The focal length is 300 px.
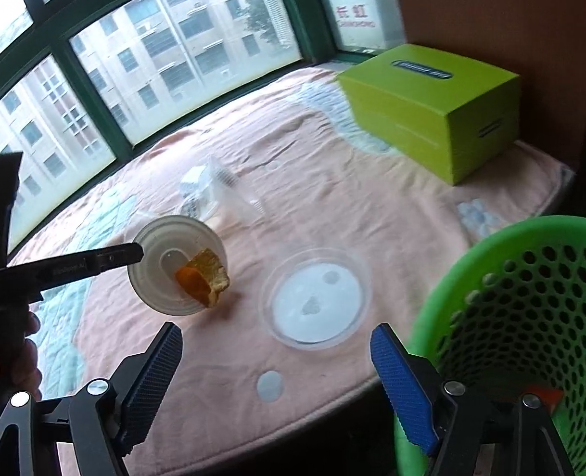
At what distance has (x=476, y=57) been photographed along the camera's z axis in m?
0.28

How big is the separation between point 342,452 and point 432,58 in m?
0.49

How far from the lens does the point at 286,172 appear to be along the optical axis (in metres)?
0.39

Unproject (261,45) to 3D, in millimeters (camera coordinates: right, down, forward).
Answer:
(-81, -556, 721)

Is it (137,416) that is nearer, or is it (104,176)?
(137,416)

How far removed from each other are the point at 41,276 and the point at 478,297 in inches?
12.03

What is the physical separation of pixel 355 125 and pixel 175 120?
54.3 centimetres

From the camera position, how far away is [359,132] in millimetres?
412

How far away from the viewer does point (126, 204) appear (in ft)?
1.68

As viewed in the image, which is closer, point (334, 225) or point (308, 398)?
point (308, 398)

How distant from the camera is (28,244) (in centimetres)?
61.2

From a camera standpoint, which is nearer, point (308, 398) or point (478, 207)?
point (308, 398)

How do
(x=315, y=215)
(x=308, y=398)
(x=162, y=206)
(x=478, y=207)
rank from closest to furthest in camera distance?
(x=308, y=398), (x=478, y=207), (x=315, y=215), (x=162, y=206)

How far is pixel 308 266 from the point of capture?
0.883 ft

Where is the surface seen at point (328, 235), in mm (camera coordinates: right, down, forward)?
(35, -3, 289)

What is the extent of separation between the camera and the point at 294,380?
0.20 m

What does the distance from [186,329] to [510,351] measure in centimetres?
36.2

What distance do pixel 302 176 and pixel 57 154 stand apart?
0.72 m

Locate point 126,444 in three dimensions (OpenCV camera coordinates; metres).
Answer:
(-0.044, 0.055, 0.055)

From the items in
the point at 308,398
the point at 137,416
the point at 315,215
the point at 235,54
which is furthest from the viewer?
the point at 235,54

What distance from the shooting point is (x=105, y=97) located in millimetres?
598

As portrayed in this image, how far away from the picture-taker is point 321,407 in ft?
0.59

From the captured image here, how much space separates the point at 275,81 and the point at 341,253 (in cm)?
64.6
